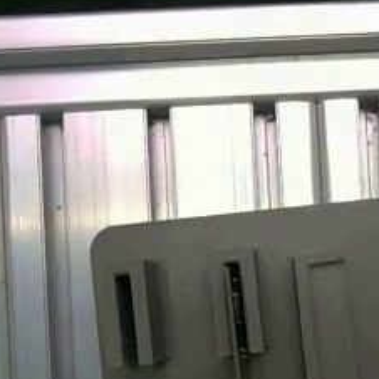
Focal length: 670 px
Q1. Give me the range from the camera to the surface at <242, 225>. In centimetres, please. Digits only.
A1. 24.1

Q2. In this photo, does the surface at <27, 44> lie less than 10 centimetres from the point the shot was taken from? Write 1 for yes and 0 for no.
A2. 0

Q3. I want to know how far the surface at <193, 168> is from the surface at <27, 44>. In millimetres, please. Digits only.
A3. 77

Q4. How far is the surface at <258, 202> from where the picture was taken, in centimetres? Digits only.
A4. 25.1

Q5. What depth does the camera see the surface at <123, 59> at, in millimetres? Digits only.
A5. 273

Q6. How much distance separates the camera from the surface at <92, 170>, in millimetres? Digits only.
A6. 262

